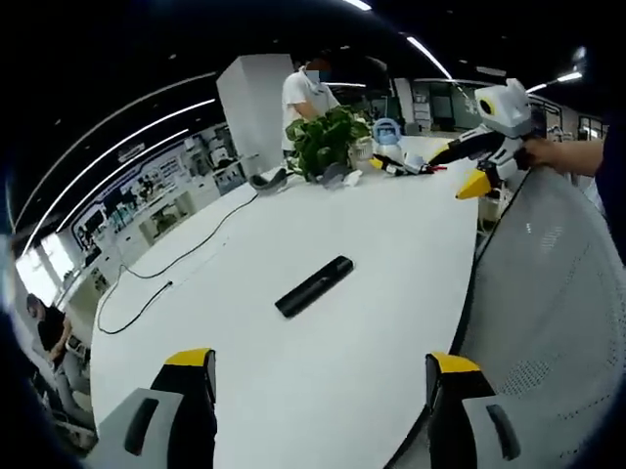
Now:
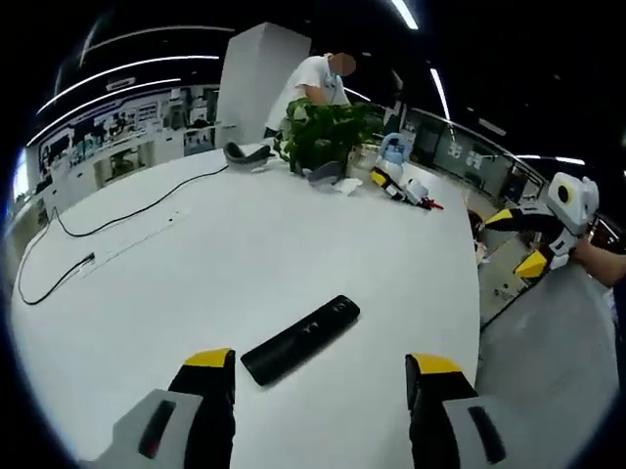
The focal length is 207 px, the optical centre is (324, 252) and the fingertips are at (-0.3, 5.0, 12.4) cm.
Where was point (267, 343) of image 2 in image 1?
[290, 293]
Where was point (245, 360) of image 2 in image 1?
[277, 303]
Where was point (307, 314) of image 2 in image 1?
[316, 272]
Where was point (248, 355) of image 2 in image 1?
[279, 301]
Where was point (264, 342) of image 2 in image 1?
[289, 293]
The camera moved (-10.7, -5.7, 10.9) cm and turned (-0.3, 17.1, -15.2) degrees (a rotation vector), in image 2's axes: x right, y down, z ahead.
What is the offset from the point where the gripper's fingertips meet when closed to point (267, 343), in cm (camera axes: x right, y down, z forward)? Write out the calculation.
In image 1: (290, 293)
Lens distortion: too large to triangulate
Depth by eye ~ 18.8 cm
Right of the camera ~ -5.8 cm
Down from the camera ~ 9.1 cm
From the fingertips = (right, down, depth) - fingertips = (-5.8, 9.1, 18.8) - (-0.3, 5.0, 12.4) = (-5.5, 4.1, 6.4) cm
Is that point where the fingertips would close? no
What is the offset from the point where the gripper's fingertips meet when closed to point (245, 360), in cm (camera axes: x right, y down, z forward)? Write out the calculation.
In image 1: (277, 303)
Lens distortion: too large to triangulate
Depth by eye ~ 16.7 cm
Right of the camera ~ -7.5 cm
Down from the camera ~ 10.2 cm
From the fingertips = (right, down, depth) - fingertips = (-7.5, 10.2, 16.7) - (-0.3, 5.0, 12.4) = (-7.2, 5.2, 4.3) cm
Is that point where the fingertips would close? no
